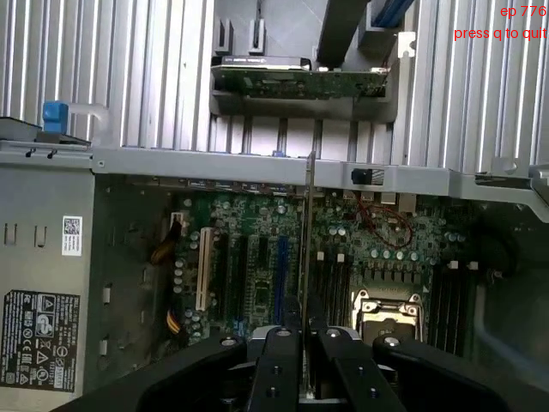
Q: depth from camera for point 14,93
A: Roughly 380 mm
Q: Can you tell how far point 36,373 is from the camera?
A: Roughly 218 mm
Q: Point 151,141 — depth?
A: Roughly 379 mm
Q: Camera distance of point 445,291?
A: Roughly 353 mm
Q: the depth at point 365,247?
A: Roughly 357 mm
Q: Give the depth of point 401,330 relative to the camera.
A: Roughly 354 mm
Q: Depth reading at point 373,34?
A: Roughly 335 mm
